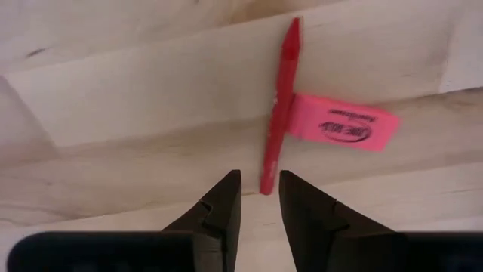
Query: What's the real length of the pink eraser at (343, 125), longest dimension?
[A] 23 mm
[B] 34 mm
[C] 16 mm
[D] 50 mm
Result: [D] 50 mm
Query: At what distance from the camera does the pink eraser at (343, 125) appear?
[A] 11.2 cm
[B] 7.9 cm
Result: [A] 11.2 cm
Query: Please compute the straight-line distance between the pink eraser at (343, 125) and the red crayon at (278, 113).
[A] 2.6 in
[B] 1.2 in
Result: [B] 1.2 in
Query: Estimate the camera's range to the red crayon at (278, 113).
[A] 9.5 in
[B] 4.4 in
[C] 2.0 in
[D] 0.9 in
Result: [B] 4.4 in
